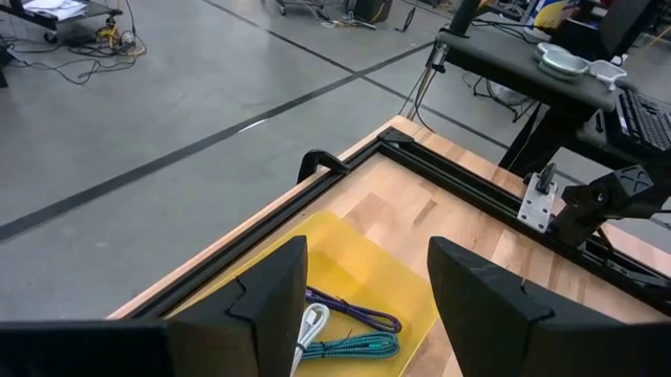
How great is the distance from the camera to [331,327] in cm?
39.8

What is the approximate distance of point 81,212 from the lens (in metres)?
1.427

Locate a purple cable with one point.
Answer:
(351, 308)

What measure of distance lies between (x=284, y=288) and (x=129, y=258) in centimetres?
149.8

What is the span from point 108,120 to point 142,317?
6.442 ft

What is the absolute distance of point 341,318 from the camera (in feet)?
1.341

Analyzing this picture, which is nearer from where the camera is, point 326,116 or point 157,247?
point 157,247

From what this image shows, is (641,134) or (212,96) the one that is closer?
(641,134)

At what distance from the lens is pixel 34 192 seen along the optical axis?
4.757ft

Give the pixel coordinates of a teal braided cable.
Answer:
[351,344]

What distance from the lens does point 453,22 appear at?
96.1 centimetres

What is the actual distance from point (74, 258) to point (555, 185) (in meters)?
1.571

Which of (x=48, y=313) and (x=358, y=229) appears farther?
(x=48, y=313)

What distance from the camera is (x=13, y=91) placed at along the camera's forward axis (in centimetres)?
190.9

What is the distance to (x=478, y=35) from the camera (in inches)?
38.49

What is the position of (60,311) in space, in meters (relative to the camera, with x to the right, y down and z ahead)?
(-0.930, 0.400, 1.121)

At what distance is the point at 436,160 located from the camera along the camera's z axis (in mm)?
692

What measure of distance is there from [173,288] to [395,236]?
317 millimetres

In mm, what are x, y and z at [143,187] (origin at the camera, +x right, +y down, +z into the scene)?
(-924, -18, 1594)
